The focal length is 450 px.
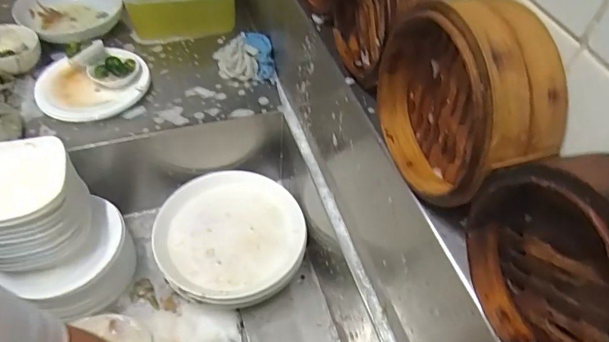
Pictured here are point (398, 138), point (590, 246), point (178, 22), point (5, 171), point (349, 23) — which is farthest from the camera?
point (178, 22)

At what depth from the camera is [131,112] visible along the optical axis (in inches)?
31.19

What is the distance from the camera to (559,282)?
310 mm

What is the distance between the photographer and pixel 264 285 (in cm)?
72.7

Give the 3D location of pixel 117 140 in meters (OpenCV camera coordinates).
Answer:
(-0.317, -0.052, 0.760)

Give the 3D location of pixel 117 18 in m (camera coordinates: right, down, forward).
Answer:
(-0.414, -0.336, 0.996)

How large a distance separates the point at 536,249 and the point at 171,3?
830mm

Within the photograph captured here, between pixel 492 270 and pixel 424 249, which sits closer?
pixel 492 270

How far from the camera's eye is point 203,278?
752mm

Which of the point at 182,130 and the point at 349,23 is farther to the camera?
the point at 182,130

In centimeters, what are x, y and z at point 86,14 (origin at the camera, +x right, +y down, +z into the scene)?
(-48.0, -34.3, 99.3)

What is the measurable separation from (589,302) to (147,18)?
0.95 metres

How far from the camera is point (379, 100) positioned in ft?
1.45

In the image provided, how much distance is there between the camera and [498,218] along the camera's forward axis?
0.35 m

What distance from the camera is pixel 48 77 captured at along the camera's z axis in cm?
88.5

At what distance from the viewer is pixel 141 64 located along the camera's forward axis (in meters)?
0.85

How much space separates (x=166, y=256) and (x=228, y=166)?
213mm

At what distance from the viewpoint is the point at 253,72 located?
86.9cm

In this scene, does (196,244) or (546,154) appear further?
(196,244)

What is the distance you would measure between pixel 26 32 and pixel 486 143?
898 mm

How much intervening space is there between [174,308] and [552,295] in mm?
621

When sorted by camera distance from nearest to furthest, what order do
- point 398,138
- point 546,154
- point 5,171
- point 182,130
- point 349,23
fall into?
point 546,154 → point 398,138 → point 349,23 → point 5,171 → point 182,130

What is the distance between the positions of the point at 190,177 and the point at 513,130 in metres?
0.68
